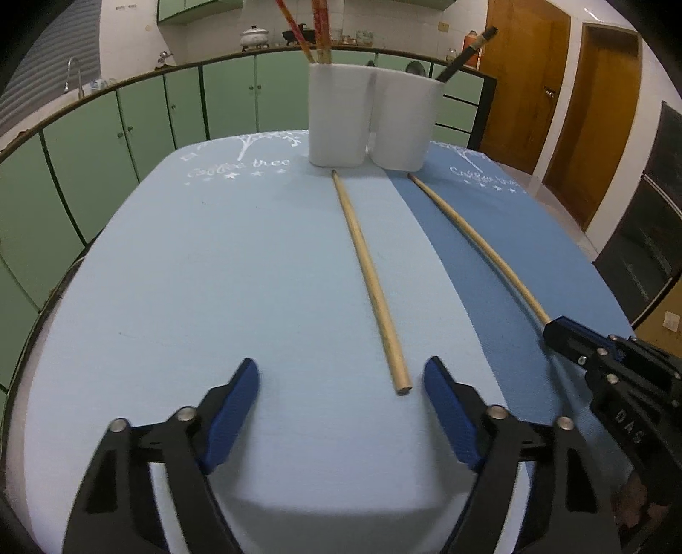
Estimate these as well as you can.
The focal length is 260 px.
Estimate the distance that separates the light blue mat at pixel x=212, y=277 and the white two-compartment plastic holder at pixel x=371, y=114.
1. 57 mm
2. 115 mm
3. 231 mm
3. 231 mm
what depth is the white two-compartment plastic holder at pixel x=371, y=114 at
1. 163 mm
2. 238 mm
2. 238 mm
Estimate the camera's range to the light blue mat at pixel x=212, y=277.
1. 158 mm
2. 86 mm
1. 158 mm
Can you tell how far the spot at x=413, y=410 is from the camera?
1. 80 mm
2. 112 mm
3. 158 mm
2. 112 mm
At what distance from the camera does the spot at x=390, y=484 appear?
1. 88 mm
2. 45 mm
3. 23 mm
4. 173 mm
1. 88 mm
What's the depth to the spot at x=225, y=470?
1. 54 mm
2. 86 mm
2. 86 mm
